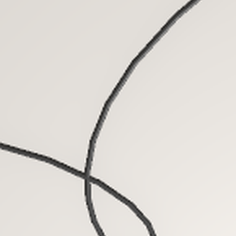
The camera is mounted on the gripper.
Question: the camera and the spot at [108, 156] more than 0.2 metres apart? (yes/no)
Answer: Yes

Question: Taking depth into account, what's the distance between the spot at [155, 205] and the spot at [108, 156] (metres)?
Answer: 0.046 metres

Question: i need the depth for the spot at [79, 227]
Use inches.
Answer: 16.0 inches

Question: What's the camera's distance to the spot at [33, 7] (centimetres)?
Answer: 37.2 centimetres

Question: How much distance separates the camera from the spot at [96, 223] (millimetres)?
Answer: 401 millimetres

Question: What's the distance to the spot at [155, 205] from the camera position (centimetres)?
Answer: 40.2 centimetres

